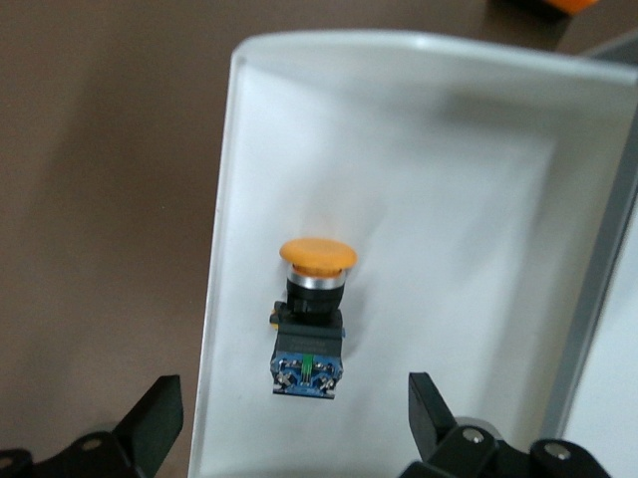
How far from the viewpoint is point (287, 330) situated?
0.273m

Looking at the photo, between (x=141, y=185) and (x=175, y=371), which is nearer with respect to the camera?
(x=141, y=185)

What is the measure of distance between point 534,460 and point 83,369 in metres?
0.473

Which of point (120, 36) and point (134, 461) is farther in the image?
point (120, 36)

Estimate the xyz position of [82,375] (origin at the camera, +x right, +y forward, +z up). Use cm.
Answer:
(-27.0, 43.2, -15.3)

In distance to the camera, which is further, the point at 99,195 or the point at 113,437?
the point at 99,195

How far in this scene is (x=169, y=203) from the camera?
0.402 m

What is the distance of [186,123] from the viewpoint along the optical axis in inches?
15.32

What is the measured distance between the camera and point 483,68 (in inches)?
8.03

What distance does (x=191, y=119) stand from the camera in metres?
0.388

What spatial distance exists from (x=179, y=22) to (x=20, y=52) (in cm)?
15.7

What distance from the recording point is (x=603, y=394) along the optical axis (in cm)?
23.0

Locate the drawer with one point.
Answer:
[227, 199]

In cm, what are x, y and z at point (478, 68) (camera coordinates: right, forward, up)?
(8.4, 20.5, 9.2)

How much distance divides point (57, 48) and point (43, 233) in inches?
7.33

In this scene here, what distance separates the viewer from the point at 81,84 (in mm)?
379

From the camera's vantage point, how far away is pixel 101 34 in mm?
370

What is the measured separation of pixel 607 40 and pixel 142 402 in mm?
499
